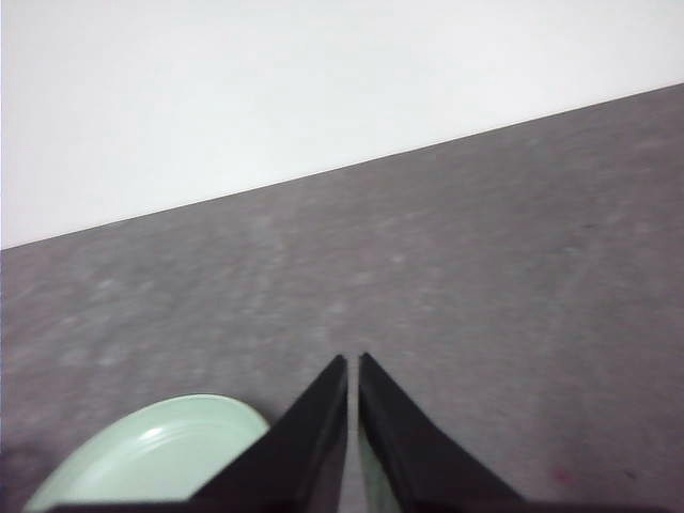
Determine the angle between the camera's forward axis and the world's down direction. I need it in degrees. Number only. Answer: 58
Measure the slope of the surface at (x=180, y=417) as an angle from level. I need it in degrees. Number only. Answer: 59
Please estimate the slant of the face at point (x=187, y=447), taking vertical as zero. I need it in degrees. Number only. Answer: 87
